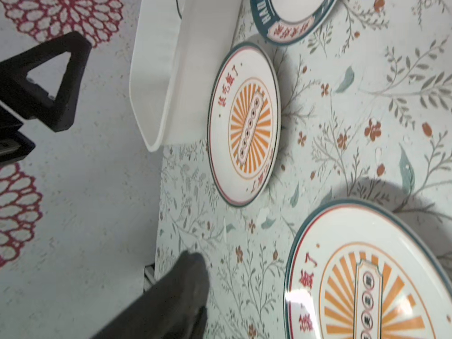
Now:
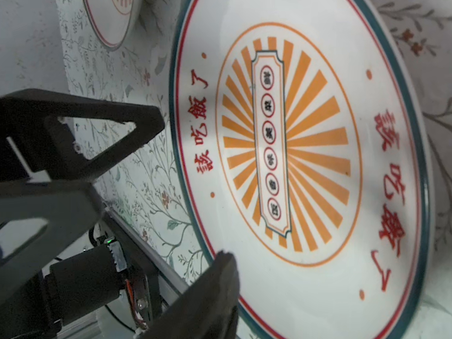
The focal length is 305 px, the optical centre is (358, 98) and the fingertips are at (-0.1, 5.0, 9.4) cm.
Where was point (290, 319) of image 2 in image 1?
out of view
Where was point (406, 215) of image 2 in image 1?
out of view
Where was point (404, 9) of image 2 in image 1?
out of view
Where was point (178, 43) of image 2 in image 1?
[301, 234]
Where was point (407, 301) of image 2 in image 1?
out of view
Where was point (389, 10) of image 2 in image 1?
out of view
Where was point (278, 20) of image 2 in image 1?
[381, 248]
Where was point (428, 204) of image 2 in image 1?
out of view
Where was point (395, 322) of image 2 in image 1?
out of view
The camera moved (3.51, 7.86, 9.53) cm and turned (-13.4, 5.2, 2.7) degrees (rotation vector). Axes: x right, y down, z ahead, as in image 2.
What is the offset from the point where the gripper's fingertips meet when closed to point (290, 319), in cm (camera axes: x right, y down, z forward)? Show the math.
In image 1: out of view, so can't triangulate
Depth by eye ≈ 14.9 cm
Right of the camera ≈ -3.3 cm
Down from the camera ≈ 10.1 cm
Offset = (right, down, depth) - fingertips = (-3.3, 10.1, 14.9) - (-0.1, 5.0, 9.4) = (-3.2, 5.1, 5.5) cm
Between the fingers? no
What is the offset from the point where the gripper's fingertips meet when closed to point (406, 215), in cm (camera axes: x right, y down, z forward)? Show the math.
In image 1: out of view, so can't triangulate
Depth by eye ≈ 10.0 cm
Right of the camera ≈ 1.6 cm
Down from the camera ≈ 3.6 cm
Offset = (right, down, depth) - fingertips = (1.6, 3.6, 10.0) - (-0.1, 5.0, 9.4) = (1.7, -1.4, 0.6) cm
Between the fingers? maybe
